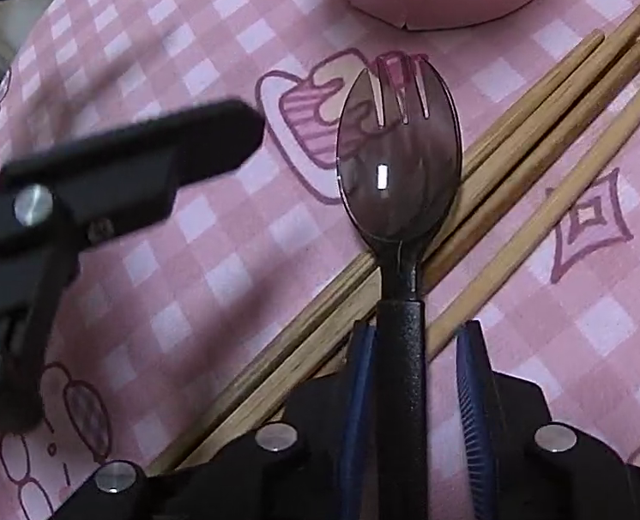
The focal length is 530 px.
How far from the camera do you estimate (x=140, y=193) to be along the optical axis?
0.301ft

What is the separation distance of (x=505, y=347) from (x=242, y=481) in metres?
0.077

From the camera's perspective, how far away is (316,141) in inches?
6.16

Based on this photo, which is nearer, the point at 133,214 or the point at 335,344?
the point at 133,214

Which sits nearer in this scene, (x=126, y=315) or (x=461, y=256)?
(x=461, y=256)

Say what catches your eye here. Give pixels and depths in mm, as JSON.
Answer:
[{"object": "dark spork", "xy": [401, 149], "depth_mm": 129}]

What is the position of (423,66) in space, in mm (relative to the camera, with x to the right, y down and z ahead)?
(29, -57, 146)

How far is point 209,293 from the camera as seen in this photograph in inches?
6.11

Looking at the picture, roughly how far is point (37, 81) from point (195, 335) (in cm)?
15.6

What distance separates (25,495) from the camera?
16.2 cm

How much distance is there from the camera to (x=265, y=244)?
0.153 meters

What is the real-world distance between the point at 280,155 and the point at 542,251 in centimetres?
8.2

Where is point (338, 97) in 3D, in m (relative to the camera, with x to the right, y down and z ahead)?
(0.005, -0.050, 0.158)

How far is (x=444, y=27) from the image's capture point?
5.95 inches

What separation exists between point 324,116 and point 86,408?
0.404 feet

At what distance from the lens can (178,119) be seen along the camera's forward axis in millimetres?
97

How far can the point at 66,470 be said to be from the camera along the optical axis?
0.158 metres

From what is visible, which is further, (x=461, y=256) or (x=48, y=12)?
(x=48, y=12)
